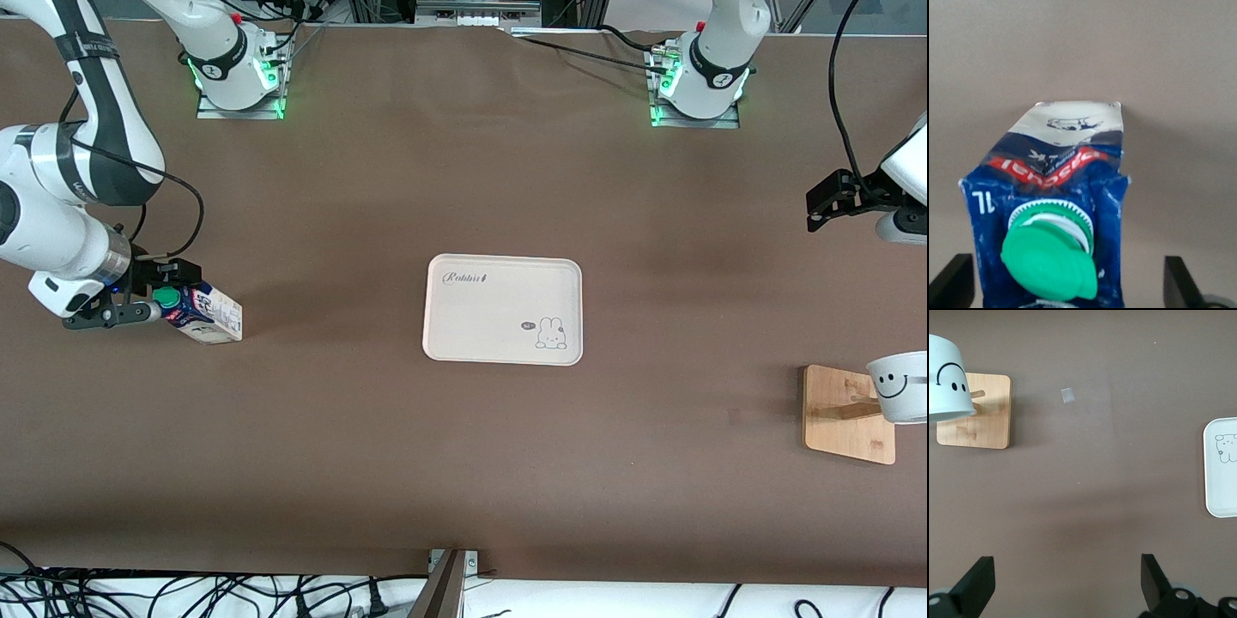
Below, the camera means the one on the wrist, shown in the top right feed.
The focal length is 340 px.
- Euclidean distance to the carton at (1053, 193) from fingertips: 0.06 meters
